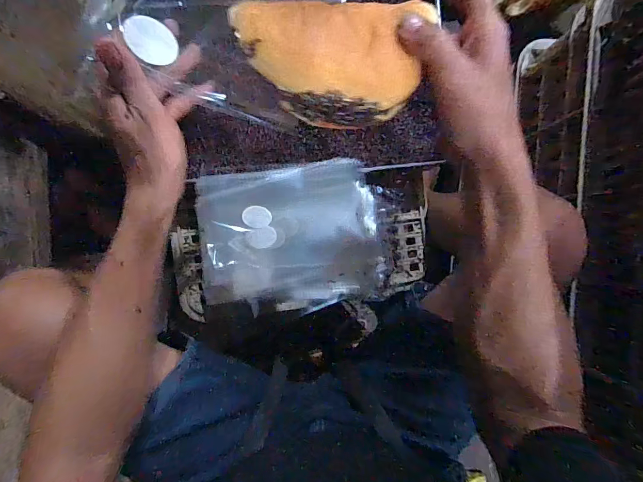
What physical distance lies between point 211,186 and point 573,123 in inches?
17.48

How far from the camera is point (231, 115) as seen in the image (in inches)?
18.11

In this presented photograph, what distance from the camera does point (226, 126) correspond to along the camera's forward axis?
46.1 centimetres

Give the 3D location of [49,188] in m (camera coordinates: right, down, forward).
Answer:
(-0.469, -0.090, 0.588)

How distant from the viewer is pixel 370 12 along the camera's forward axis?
251mm

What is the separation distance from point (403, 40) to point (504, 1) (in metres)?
0.706

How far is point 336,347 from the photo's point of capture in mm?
504

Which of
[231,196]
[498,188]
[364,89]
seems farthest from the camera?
[231,196]

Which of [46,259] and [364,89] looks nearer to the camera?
[364,89]

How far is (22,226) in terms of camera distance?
524 millimetres

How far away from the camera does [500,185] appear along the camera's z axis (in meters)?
0.272

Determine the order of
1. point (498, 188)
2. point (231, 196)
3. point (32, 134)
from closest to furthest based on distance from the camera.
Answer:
1. point (498, 188)
2. point (231, 196)
3. point (32, 134)

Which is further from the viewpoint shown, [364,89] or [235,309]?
[235,309]

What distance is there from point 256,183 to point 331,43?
26.4 cm

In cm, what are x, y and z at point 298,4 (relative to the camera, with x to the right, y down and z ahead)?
(-1.7, -16.1, 24.4)

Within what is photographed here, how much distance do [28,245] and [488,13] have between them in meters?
0.661

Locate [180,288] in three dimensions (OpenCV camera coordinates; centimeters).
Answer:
(-21.3, 7.1, 53.0)

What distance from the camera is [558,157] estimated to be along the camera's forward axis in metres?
0.464

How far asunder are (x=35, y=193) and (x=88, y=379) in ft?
1.481

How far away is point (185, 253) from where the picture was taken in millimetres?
532

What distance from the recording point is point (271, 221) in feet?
1.619

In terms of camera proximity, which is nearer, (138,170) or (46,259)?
(138,170)

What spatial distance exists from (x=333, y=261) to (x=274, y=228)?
0.305 ft
